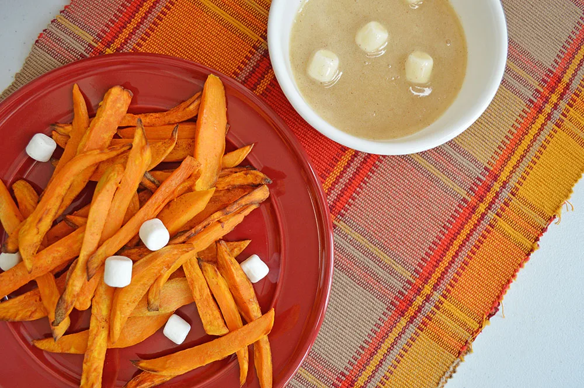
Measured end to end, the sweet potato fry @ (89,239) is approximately 100mm.
